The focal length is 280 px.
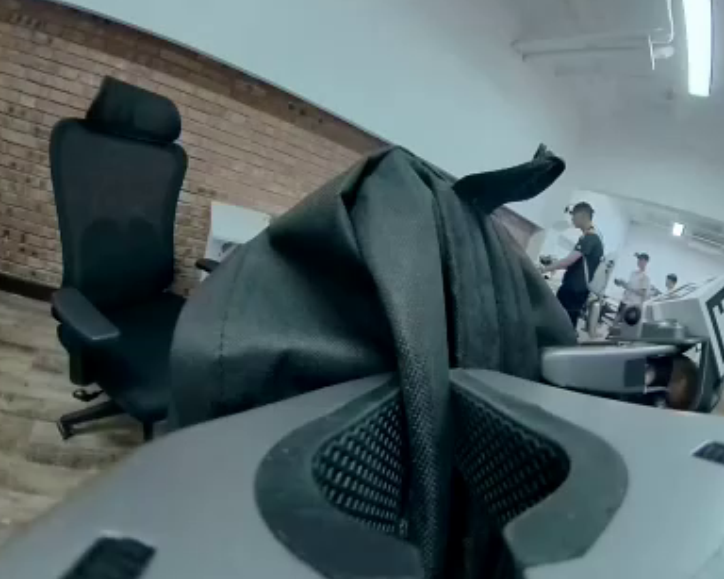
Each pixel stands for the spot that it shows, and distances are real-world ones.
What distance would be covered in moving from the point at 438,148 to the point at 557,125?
72.68 inches

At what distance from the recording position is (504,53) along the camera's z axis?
5.326ft

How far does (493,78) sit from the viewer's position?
169.7 centimetres

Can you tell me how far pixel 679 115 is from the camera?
1.496m

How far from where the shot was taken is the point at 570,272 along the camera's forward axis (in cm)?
222.1

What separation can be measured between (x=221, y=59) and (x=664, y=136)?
4129mm

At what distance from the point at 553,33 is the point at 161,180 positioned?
294.8 cm

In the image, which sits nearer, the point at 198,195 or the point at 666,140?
the point at 198,195

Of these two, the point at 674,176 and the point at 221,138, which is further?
the point at 674,176

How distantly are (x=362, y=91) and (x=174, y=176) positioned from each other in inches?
42.80

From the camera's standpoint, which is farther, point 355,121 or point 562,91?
point 562,91

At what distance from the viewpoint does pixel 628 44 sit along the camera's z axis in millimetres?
911

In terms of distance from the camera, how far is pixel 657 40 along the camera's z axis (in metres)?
0.755

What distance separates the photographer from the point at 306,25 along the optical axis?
1072 millimetres

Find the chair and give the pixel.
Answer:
[114, 244]

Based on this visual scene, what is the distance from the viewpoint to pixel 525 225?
2.983m

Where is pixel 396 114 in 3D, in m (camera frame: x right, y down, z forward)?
(0.182, -1.079, 1.538)

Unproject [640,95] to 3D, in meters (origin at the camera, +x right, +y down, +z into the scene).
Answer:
(2.864, -1.956, 1.625)
